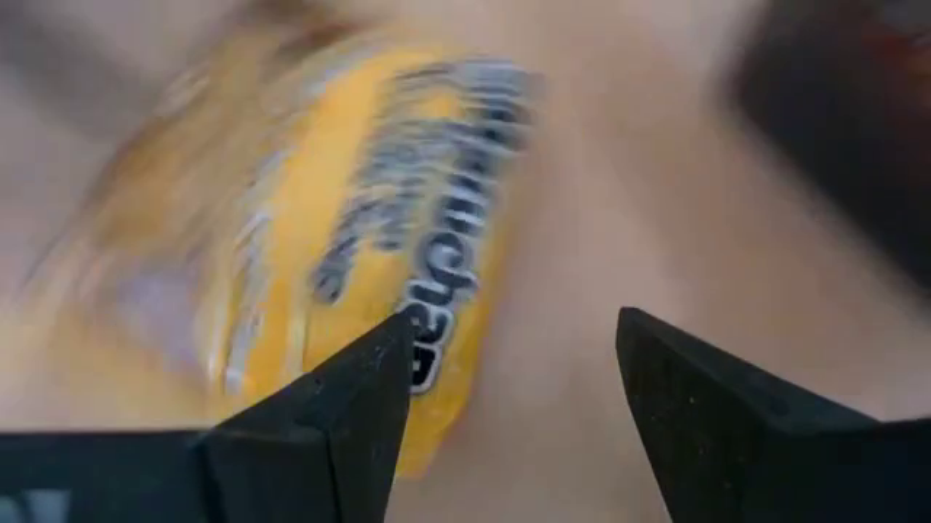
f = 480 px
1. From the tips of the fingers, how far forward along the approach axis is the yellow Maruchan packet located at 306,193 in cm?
3.5
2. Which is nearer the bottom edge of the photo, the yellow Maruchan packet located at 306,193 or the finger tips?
the finger tips
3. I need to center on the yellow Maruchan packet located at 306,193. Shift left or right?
left
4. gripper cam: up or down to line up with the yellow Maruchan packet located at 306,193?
up
